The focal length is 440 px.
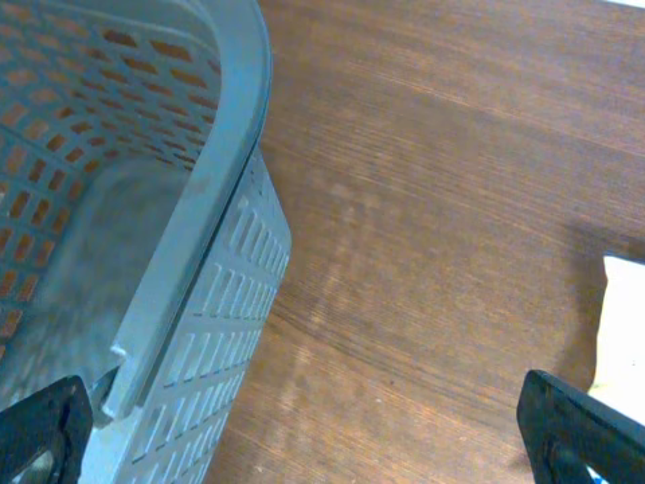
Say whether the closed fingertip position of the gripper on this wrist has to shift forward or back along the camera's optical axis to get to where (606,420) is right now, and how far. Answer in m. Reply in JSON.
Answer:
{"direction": "back", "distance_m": 0.021}

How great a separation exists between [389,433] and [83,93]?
14.80 inches

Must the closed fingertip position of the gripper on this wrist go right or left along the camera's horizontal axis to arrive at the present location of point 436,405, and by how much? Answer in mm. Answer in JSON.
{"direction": "right", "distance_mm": 103}

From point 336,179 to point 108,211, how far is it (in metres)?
0.235

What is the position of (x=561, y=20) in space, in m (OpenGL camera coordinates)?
(0.241, 0.224, -0.446)

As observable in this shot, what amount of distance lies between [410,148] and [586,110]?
0.551ft

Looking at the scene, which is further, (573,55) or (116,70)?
(573,55)

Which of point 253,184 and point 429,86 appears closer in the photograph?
point 253,184

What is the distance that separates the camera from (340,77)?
472 millimetres

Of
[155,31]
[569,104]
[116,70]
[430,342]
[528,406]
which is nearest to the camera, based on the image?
[528,406]

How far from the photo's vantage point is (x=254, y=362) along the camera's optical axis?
1.369 feet

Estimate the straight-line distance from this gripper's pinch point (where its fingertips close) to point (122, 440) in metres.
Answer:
0.082

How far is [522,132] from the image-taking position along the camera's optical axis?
0.427 metres

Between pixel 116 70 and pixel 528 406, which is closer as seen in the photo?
pixel 528 406

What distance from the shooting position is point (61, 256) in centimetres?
42.8

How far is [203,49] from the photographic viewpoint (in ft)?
0.657

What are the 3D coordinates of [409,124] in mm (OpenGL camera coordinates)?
(88, 120, -447)

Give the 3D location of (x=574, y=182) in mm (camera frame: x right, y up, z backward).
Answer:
(232, 55, -408)

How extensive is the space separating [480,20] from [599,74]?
12.9cm

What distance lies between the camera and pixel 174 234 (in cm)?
14.4

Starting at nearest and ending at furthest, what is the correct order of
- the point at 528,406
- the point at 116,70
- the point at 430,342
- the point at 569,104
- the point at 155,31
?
the point at 528,406 < the point at 155,31 < the point at 116,70 < the point at 430,342 < the point at 569,104

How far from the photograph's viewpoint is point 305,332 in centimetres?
41.6

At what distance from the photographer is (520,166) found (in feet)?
1.376

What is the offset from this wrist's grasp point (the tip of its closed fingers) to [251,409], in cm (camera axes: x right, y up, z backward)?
(-6.2, -12.3, -31.2)

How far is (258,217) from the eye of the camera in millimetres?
265

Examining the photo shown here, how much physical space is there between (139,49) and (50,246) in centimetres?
27.9

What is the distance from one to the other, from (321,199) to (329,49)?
0.574ft
